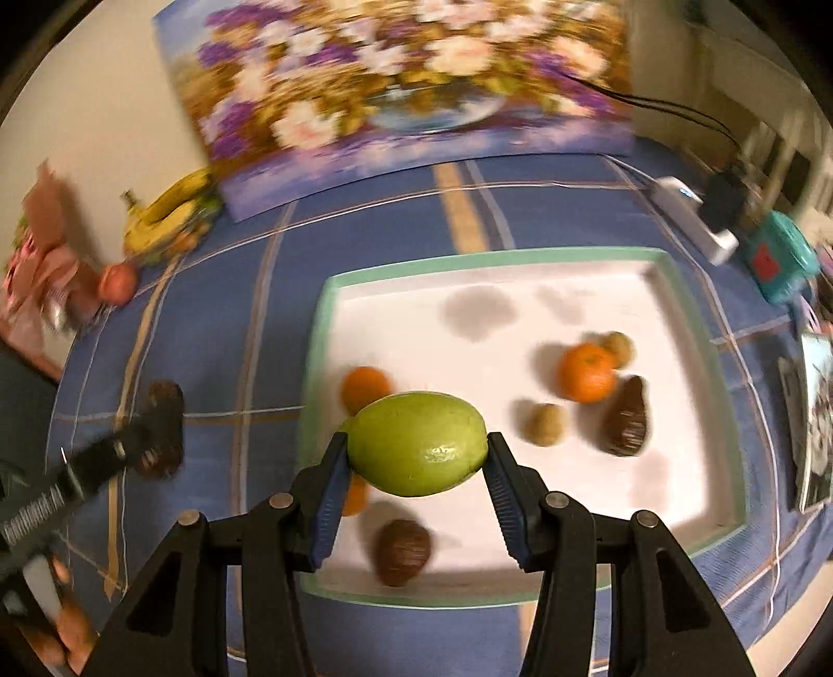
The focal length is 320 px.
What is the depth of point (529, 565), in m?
0.063
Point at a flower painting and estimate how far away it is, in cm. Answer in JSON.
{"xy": [299, 97], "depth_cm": 26.5}
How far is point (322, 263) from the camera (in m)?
0.293
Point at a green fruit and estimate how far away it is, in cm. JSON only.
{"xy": [409, 442], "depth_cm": 9.7}
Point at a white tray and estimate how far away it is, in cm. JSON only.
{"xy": [478, 327], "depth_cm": 23.0}
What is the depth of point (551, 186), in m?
0.294
